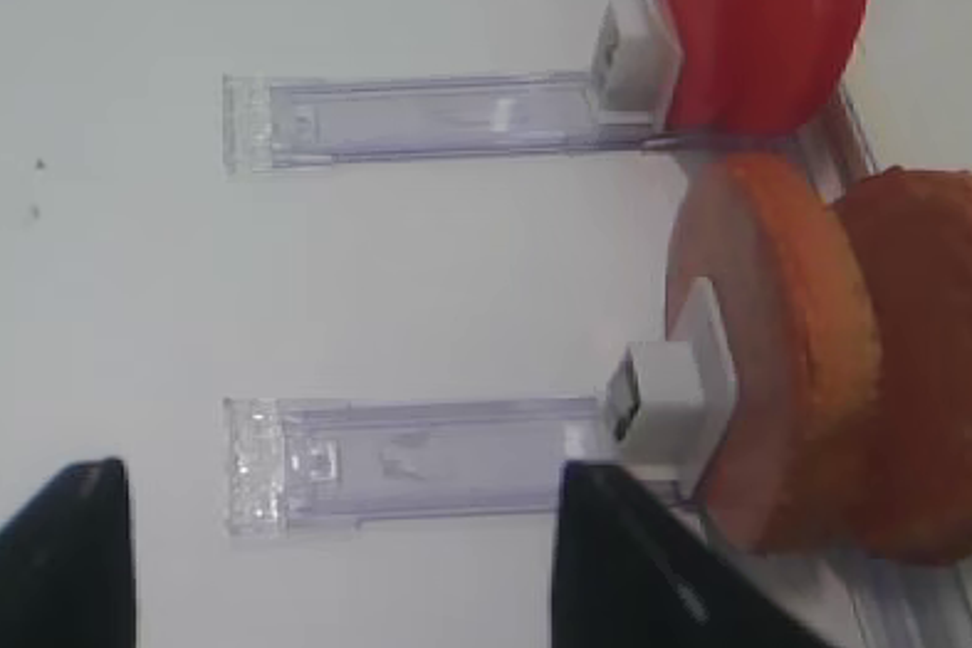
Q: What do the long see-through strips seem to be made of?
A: Clear plastic
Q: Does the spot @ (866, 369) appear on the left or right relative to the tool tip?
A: right
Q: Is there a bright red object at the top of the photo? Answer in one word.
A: Yes
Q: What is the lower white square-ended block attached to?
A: The flat face of the orange-brown round piece
